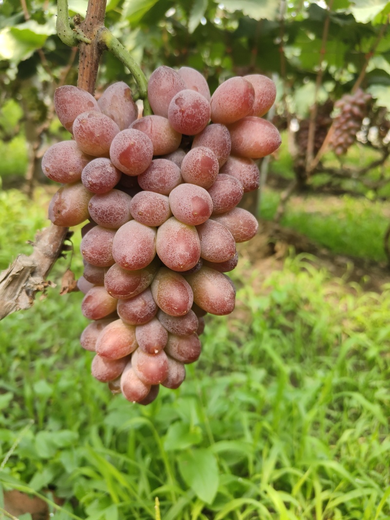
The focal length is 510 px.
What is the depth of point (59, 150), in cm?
32.2
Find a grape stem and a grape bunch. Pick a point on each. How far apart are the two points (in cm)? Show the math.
Grape stem: at (128, 63), depth ≈ 32.5 cm
Grape bunch: at (156, 215), depth ≈ 32.2 cm
Gap across the image ≈ 9.9 cm
Depth gap = 32.5 - 32.2 = 0.3 cm
Total distance = sqrt(gap across the image^2 + depth gap^2) = sqrt(9.9^2 + 0.3^2) = 9.9 cm
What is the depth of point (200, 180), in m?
0.320
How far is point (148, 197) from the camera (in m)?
0.321
